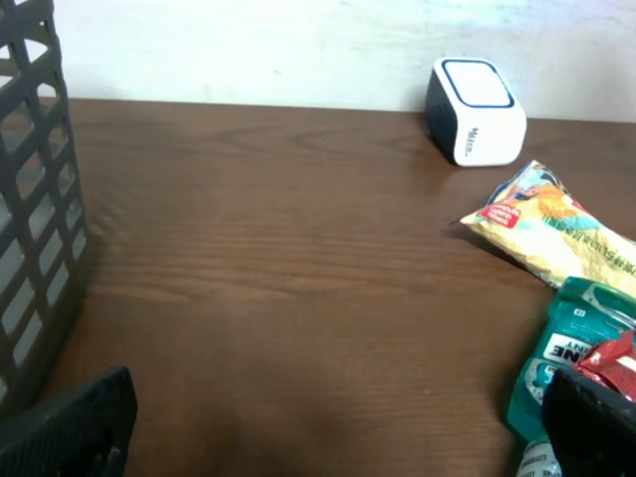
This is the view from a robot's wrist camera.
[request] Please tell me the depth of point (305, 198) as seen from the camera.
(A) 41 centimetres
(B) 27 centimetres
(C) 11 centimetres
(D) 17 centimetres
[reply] (A) 41 centimetres
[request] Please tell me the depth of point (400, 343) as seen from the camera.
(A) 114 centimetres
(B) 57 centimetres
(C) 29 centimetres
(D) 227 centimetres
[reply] (C) 29 centimetres
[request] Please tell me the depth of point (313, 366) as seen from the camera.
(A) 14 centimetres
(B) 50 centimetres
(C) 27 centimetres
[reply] (C) 27 centimetres
